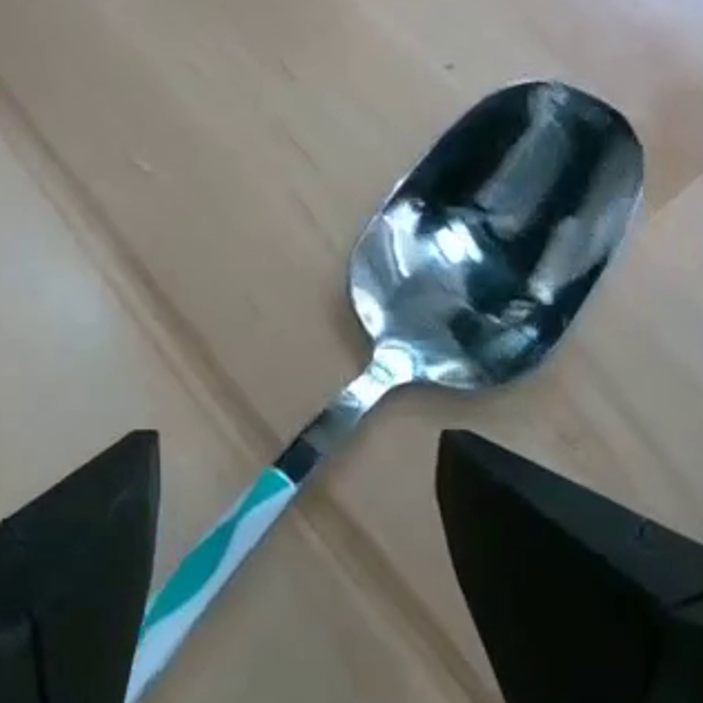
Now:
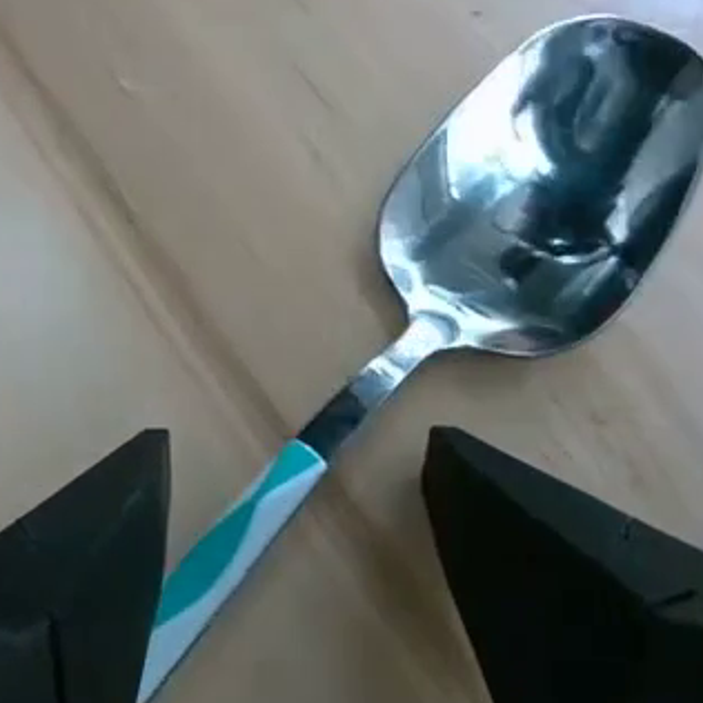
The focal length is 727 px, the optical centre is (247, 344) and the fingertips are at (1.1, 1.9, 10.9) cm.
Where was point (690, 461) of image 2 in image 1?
[650, 471]
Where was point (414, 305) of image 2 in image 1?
[379, 343]
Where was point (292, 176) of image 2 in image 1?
[280, 231]
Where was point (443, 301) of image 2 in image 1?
[402, 343]
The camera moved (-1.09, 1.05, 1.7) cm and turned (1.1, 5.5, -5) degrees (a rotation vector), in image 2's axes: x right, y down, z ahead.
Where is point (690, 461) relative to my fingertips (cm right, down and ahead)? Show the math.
Same point in image 1: (650, 471)
Lens distortion: small
With the camera's turn undone = (650, 471) rotated by (-1.1, -5.5, 5) degrees = (552, 510)
Parallax in x = 552 - 690 = -138 px
Pixels from centre = 552 - 247 = 305 px
Depth = (focal length * move right - pixels from centre * move ahead) / parallax = (727 * (-1.09) - 305 * 1.7) / (-138) = (-792.43 - 518.5) / (-138) = -1310.93 / (-138) = 9.5 cm
Right of the camera = (x - centre x) * depth / focal length = (690 - 247) * 9.5 / 727 = 5.8 cm
Down from the camera = (y - centre y) * depth / focal length = (461 - 344) * 9.5 / 727 = 1.5 cm
From the fingertips = (right, down, depth) - fingertips = (5.8, 1.5, 9.5) - (1.1, 1.9, 10.9) = (4.7, -0.4, -1.4) cm
Would closing now pinch that exact spot? maybe
